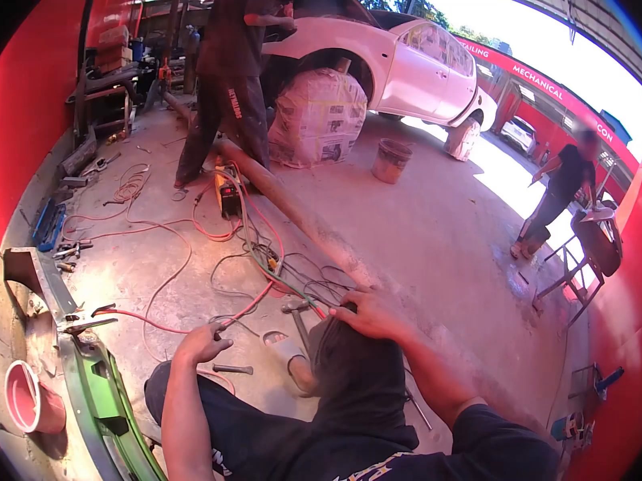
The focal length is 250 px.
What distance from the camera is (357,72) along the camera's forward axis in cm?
174.9

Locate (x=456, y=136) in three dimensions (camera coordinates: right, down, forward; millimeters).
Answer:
(2006, -1580, 3022)

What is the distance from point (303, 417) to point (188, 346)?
0.506m

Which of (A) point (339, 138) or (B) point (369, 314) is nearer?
(B) point (369, 314)

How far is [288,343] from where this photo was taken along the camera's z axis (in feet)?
2.519

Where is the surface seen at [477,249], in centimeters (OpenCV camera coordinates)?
(124.9, 5.8, 167.9)

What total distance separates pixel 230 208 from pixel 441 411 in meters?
1.254

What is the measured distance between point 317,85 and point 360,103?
47.0cm

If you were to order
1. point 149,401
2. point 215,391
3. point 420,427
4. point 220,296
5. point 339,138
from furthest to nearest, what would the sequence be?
point 339,138 → point 220,296 → point 420,427 → point 215,391 → point 149,401

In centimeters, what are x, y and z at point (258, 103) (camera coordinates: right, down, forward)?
(-33.6, -75.4, 116.0)

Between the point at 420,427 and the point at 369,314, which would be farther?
the point at 420,427

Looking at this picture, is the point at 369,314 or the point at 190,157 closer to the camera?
the point at 369,314

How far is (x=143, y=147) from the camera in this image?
5.572 feet

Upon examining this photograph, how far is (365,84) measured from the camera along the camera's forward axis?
1.769 m

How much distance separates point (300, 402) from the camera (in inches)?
27.79

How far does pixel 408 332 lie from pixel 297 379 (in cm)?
51.4

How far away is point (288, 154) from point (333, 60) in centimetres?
80.7

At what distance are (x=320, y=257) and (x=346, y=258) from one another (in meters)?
0.321

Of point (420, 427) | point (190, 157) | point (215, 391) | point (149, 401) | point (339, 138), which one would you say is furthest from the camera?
point (339, 138)

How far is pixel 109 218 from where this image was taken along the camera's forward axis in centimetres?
106.5

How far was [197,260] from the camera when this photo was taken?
1.066m

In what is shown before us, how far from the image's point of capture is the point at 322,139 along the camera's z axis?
178.4cm

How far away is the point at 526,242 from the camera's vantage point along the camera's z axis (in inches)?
72.76
